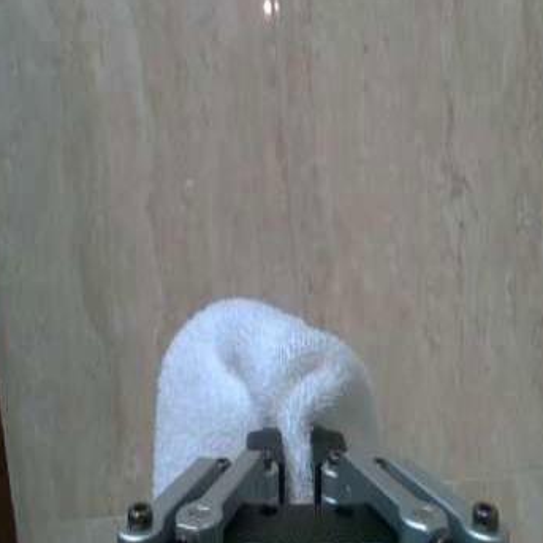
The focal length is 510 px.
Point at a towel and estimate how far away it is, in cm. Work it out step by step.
Location: (257, 387)
Edges: (157, 395), (372, 404)
Size in pixels = sqrt((372 - 157)^2 + (404 - 395)^2) = 215 px
Physical size: about 9.6 cm
Depth = focal length * physical size / size in pixels = 510 * 9.6 / 215 = 22.8 cm
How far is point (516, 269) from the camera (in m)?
0.355
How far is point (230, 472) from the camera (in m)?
0.161
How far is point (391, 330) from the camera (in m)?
0.367
